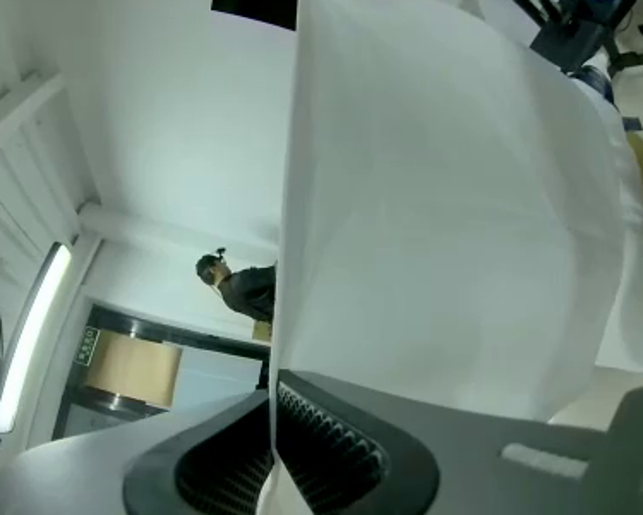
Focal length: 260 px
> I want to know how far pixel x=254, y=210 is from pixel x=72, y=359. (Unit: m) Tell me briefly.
Pixel x=254, y=210 and pixel x=72, y=359 sit about 2.21 m from each other.
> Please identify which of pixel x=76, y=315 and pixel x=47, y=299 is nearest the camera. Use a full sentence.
From the camera's viewpoint, the closer of pixel x=76, y=315 and pixel x=47, y=299 is pixel x=47, y=299.
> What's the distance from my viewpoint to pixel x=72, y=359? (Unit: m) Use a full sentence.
From where the picture was taken, pixel x=72, y=359 is about 1.62 m away.
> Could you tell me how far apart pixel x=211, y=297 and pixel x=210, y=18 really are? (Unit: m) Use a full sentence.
The vector from pixel x=211, y=297 to pixel x=210, y=18 has a length of 2.16 m.
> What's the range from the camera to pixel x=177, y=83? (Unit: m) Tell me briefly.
The camera sees pixel x=177, y=83 at a depth of 1.07 m.
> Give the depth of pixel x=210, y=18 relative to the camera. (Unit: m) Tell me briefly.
Judging by eye, pixel x=210, y=18 is 0.82 m from the camera.
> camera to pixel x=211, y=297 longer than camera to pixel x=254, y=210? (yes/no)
Yes.
